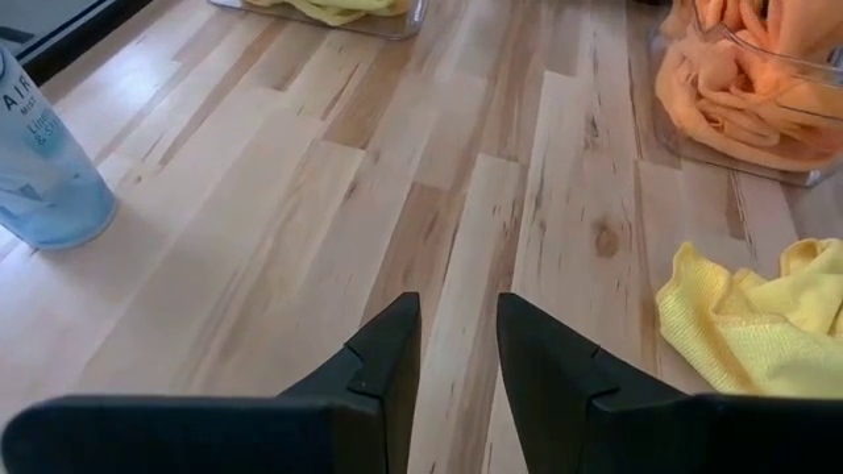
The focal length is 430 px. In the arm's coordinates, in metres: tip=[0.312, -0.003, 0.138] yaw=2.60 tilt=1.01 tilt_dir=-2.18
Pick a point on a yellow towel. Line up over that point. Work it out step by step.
Yellow towel: pixel (754, 328)
Where the gripper would land: (418, 445)
Error right in the image ~ 0.177 m
Error up in the image ~ 0.049 m
Image right, in the arm's axes = (cos(yaw), sin(yaw)) = (cos(2.60), sin(2.60)) = (-0.857, 0.516)
Image up, in the arm's axes = (-sin(yaw), cos(yaw)) = (-0.516, -0.857)
Move = error right * image right + error up * image up = 0.177 * (-0.857, 0.516) + 0.049 * (-0.516, -0.857) = (-0.177, 0.049) m
New position = tip + move = (0.312, -0.003) + (-0.177, 0.049) = (0.135, 0.046) m
Length of the move = sqrt((-0.177)**2 + 0.049**2) = 0.184 m
Already lined up (within 0.02 m)? 0.184 >= 0.02, so no
